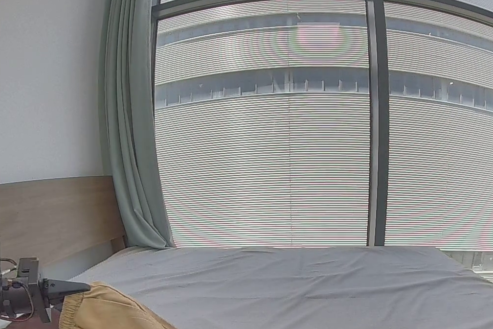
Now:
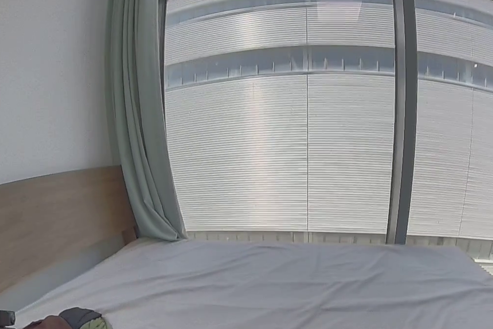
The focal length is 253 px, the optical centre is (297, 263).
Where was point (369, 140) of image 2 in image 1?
[347, 157]
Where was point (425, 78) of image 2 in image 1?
[401, 97]
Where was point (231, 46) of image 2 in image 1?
[216, 69]
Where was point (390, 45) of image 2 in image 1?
[365, 65]
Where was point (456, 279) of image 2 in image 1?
[432, 271]
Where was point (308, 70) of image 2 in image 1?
[290, 91]
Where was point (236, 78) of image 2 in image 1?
[221, 99]
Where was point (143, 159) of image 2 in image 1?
[134, 169]
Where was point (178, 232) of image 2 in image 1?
[166, 240]
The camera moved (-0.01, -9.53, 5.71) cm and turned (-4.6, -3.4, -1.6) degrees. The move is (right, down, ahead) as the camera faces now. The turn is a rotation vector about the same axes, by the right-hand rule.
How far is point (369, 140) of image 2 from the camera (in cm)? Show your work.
Same point in image 1: (347, 157)
Lens distortion: too large to triangulate
Depth ≈ 129.6 cm
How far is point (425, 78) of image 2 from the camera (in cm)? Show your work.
Same point in image 1: (401, 97)
Lens distortion: too large to triangulate
Depth ≈ 105.0 cm
